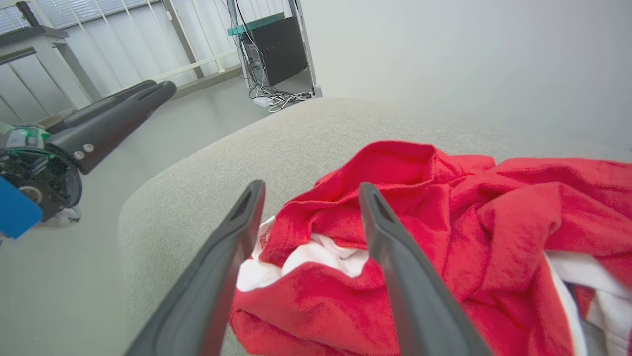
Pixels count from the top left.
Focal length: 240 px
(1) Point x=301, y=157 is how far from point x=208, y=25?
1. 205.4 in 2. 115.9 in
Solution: 2
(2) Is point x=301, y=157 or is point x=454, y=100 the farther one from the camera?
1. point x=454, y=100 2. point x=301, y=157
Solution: 1
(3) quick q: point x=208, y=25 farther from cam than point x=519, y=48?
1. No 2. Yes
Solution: 2
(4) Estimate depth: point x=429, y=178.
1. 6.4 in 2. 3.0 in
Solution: 1
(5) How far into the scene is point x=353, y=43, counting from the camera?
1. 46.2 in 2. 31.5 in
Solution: 2
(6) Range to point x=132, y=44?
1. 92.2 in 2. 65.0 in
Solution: 1
